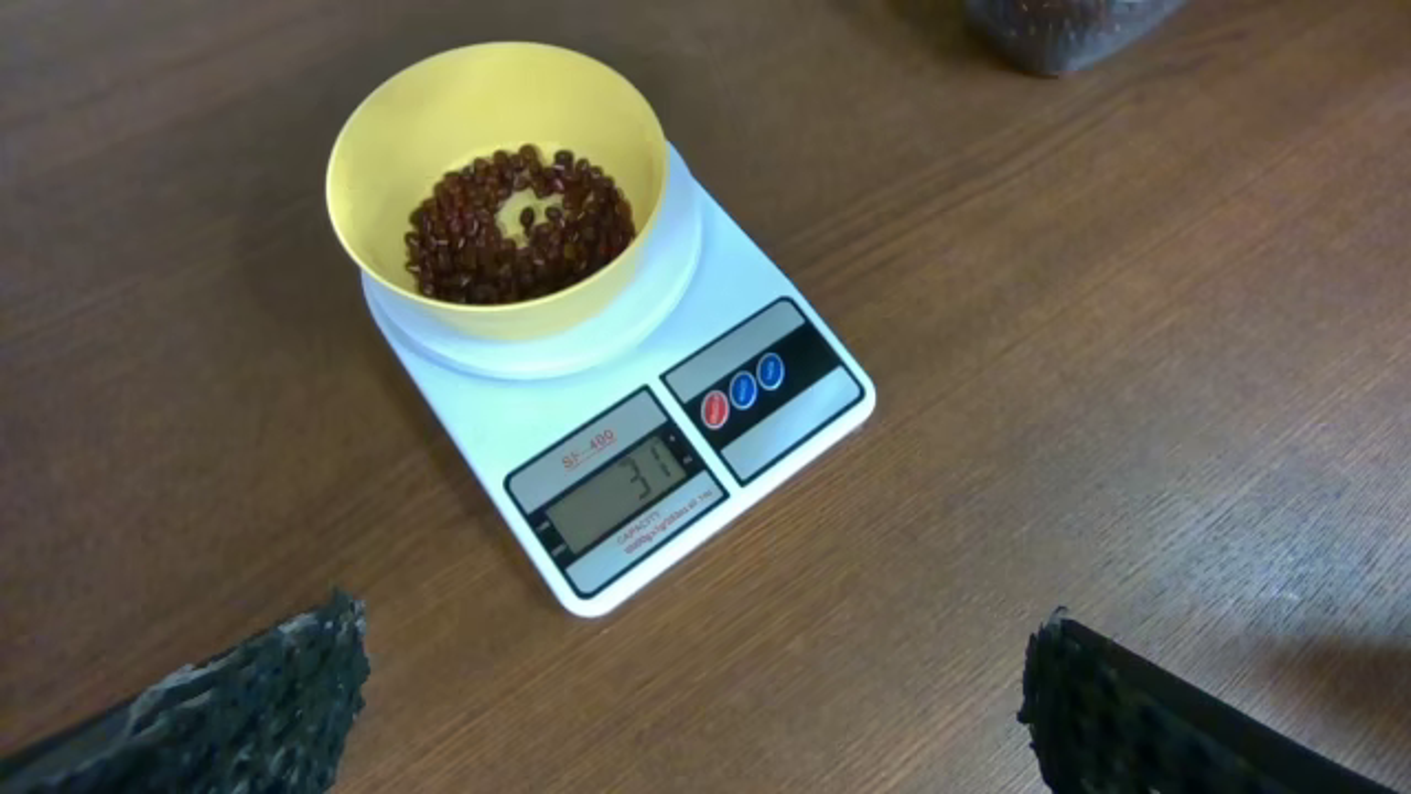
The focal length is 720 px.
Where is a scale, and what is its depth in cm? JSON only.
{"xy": [633, 422], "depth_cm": 28.4}
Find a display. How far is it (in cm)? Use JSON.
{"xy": [644, 473], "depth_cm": 27.9}
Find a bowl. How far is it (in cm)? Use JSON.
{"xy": [488, 98], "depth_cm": 28.8}
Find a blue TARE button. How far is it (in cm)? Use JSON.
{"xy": [772, 365], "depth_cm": 29.9}
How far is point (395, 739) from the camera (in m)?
0.253
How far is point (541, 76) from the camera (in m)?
0.283
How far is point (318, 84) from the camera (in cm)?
37.9
